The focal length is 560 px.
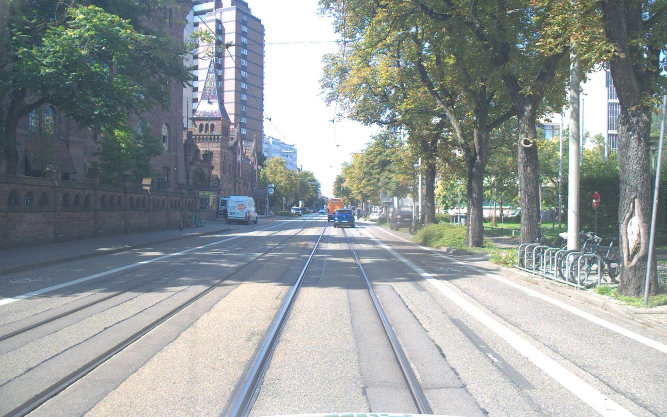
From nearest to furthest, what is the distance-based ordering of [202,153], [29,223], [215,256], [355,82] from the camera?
1. [215,256]
2. [29,223]
3. [355,82]
4. [202,153]

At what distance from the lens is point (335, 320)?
7.58 m

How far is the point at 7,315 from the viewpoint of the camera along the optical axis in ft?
25.7

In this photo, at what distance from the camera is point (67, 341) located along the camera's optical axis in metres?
6.28

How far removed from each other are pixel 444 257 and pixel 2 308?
13228 mm

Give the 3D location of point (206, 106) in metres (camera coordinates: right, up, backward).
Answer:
(-16.76, 11.93, -71.15)

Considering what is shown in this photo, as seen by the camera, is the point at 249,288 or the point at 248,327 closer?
the point at 248,327

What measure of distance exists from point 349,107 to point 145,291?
20806 millimetres

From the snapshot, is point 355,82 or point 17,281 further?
point 355,82

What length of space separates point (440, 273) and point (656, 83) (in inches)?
242

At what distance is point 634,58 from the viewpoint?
10.0 meters

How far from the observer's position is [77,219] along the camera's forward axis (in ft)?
73.7

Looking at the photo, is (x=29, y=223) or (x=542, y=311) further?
(x=29, y=223)

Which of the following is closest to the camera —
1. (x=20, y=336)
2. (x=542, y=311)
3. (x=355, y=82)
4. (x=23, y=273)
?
(x=20, y=336)

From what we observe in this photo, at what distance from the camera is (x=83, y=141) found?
42.0 meters

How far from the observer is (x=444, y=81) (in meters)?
22.9

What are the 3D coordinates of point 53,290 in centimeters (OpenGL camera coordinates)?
(-515, -147, -1012)

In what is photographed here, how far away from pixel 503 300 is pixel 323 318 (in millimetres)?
3679

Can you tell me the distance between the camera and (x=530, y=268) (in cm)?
1456

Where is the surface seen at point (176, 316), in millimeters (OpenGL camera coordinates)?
(-2262, -1480, -7838)

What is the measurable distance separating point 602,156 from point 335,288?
4807cm

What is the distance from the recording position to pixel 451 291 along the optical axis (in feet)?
35.3

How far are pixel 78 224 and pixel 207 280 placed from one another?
44.2ft
